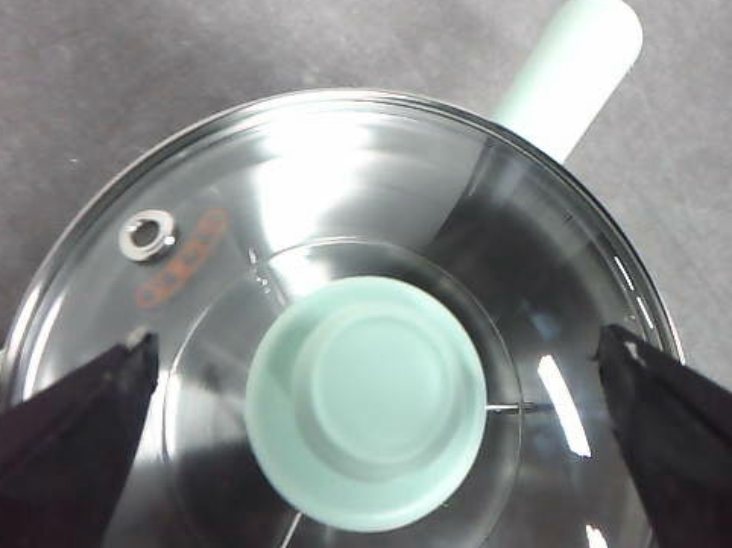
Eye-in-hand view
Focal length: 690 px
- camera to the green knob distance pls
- 0.120 m
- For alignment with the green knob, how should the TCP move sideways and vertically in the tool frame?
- left: 0.003 m, down: 0.007 m
